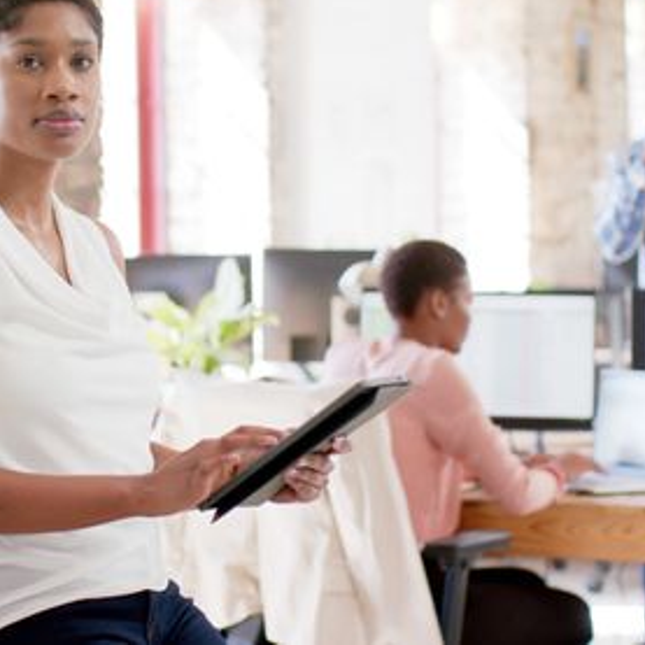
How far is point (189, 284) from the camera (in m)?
6.78
